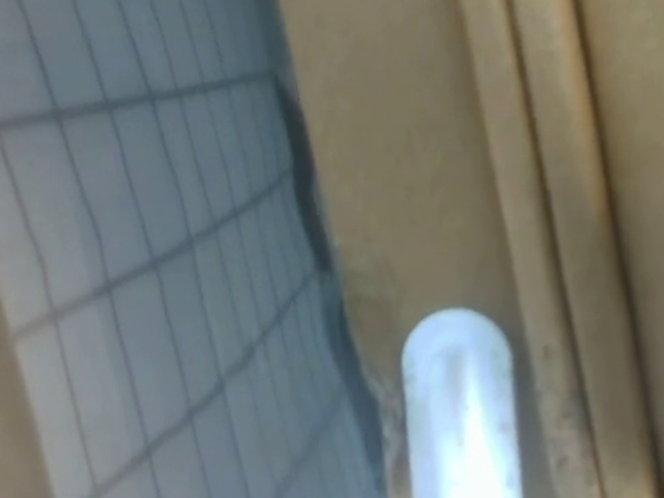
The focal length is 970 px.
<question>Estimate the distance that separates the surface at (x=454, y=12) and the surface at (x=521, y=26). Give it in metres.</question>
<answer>about 0.009 metres</answer>
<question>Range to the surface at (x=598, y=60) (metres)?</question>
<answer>about 0.124 metres</answer>
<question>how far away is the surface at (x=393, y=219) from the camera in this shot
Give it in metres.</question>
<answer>about 0.138 metres</answer>
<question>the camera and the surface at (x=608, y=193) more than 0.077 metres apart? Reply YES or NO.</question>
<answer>YES</answer>
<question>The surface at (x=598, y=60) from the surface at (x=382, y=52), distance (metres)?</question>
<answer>about 0.029 metres</answer>
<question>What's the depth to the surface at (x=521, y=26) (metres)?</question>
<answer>about 0.125 metres</answer>
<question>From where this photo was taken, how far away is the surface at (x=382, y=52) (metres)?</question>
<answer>about 0.134 metres</answer>
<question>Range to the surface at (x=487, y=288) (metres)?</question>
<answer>about 0.134 metres</answer>
